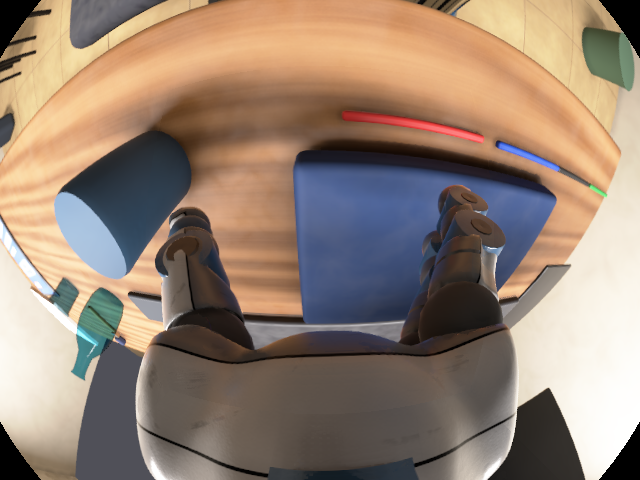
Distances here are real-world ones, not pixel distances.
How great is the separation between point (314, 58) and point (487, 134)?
163mm

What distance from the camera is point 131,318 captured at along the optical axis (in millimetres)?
398

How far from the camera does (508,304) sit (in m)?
0.33

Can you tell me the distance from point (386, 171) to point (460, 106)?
9.5 cm

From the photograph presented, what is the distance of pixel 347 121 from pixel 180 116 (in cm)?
13.7

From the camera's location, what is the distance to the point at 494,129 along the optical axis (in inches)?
5.59

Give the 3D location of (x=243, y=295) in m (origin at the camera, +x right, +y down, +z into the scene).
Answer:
(-0.109, 0.079, 0.297)

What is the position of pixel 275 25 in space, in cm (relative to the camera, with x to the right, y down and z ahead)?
(-3.1, -14.8, 9.9)

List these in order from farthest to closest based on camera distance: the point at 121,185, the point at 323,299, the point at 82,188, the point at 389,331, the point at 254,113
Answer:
the point at 389,331
the point at 323,299
the point at 254,113
the point at 121,185
the point at 82,188

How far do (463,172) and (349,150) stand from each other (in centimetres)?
9.6

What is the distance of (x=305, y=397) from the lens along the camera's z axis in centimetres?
2.7

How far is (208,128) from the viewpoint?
0.15 metres

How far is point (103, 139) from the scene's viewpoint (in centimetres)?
13.4

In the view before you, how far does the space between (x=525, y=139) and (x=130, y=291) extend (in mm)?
631

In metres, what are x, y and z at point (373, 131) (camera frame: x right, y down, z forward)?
(0.042, -0.085, 0.156)

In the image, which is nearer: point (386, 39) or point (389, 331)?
point (386, 39)

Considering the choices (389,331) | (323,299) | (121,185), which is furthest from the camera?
(389,331)

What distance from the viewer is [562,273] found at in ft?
0.98

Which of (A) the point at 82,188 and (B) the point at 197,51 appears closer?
(A) the point at 82,188

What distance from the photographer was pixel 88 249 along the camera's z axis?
9.3 centimetres

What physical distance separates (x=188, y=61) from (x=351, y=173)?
15.6 cm

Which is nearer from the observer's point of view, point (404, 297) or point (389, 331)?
point (404, 297)

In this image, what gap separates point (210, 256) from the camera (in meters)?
0.07
